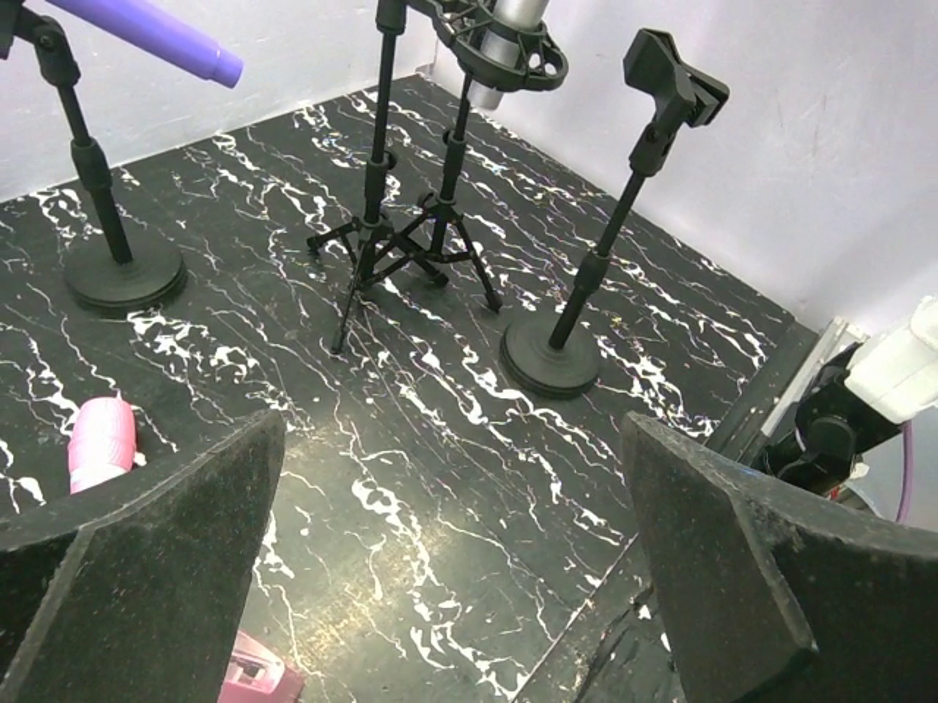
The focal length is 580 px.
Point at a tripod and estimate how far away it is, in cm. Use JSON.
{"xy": [548, 352], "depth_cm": 60.2}
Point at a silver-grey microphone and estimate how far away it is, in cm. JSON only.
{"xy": [506, 57], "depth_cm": 37.7}
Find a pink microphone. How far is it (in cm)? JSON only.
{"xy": [103, 447], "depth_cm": 42.6}
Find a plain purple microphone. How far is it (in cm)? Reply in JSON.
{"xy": [164, 28], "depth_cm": 41.6}
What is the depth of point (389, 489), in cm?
48.9
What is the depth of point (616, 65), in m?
0.768
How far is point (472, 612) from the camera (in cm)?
44.0
